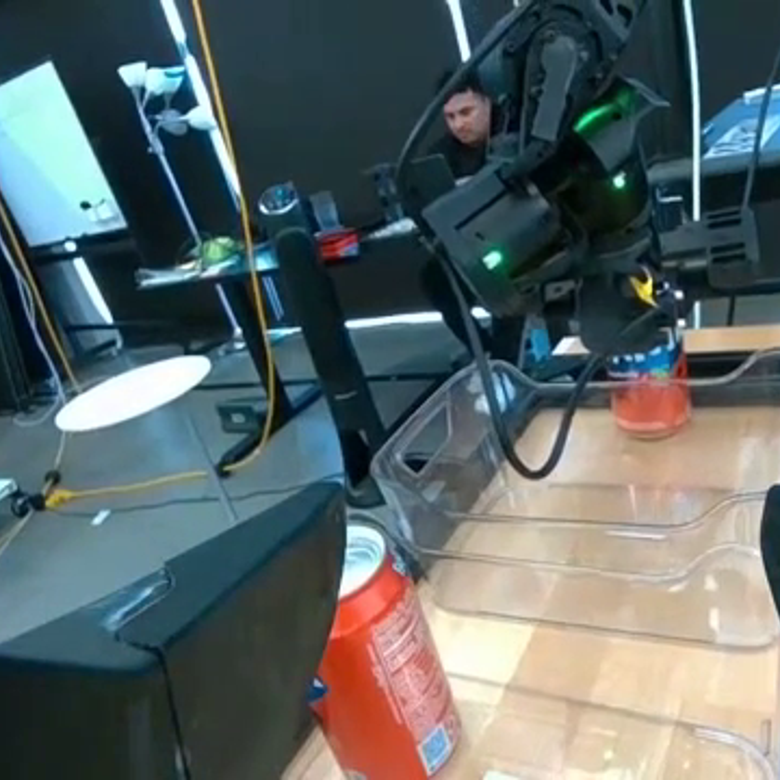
<question>In camera terms, does the TCP go up or down to point at the red can @ (x=386, y=711)?
A. down
B. up</question>
<answer>A</answer>
<question>Which way should I jog the tool to line it up with the red can @ (x=386, y=711), left or right?
A. right
B. left</question>
<answer>B</answer>
<question>Along the gripper's forward direction, how far do the fingertips have left to the red can @ (x=386, y=711)?
A. 14.9 centimeters
B. 9.9 centimeters</question>
<answer>A</answer>
